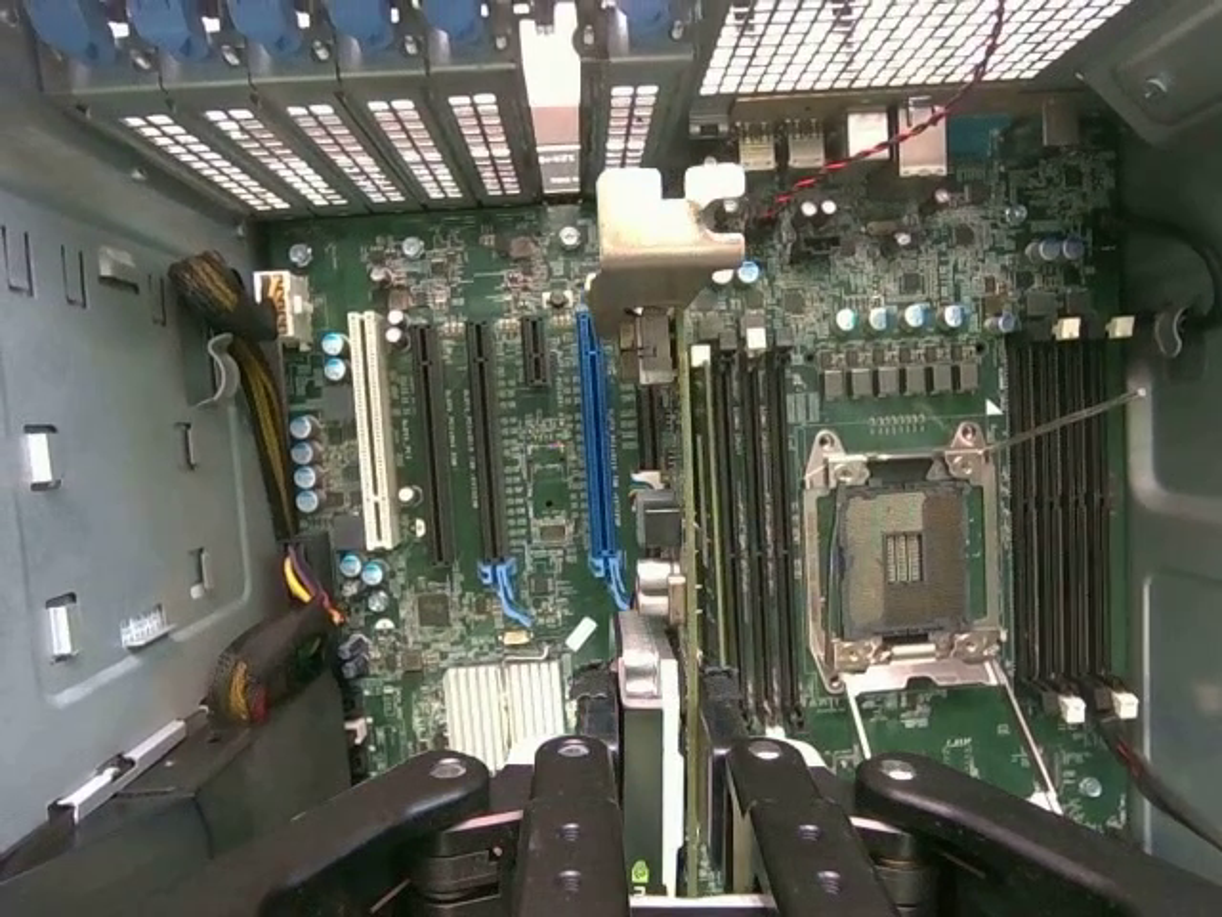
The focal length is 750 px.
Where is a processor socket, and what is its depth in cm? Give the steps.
Pixel: (900, 556)
Edge pixels: (896, 453), (909, 680)
Size in the image = √((909 − 896)² + (680 − 453)²) = 227 px
True size ≈ 8.6 cm
Distance = focal length × true size / size in the image = 750 × 8.6 / 227 = 28.4 cm
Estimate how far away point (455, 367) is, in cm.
28.1
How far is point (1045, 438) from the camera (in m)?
0.288
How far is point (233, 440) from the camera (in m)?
0.254
